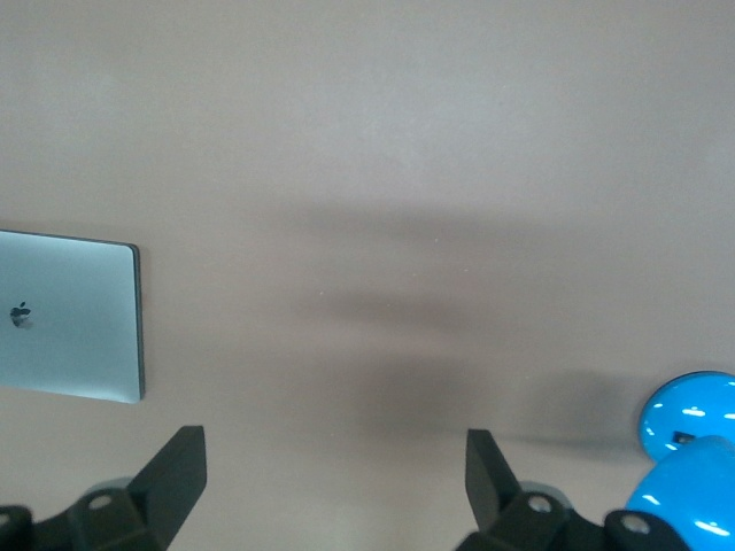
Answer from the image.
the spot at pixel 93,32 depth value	47.5 centimetres
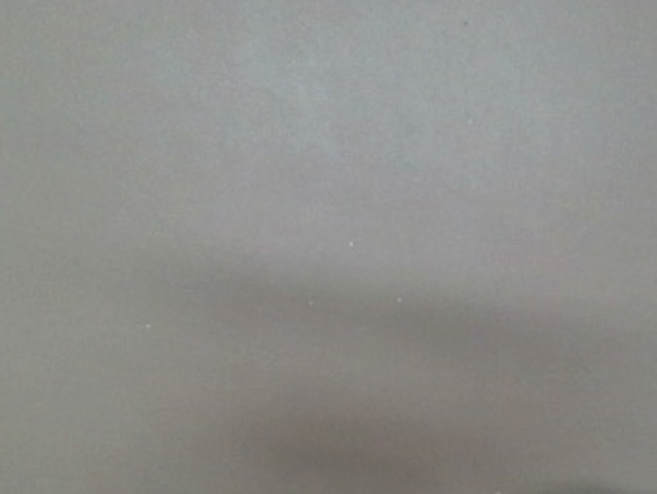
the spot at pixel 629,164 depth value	50.2 centimetres
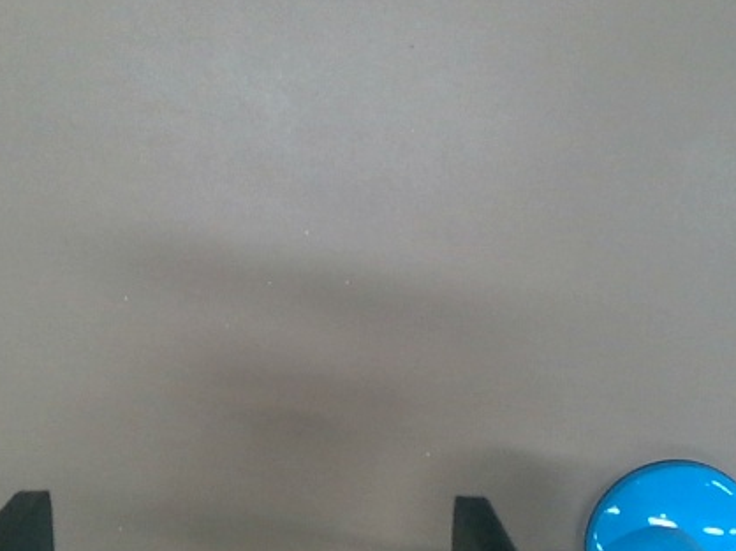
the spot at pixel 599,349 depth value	54.1 centimetres
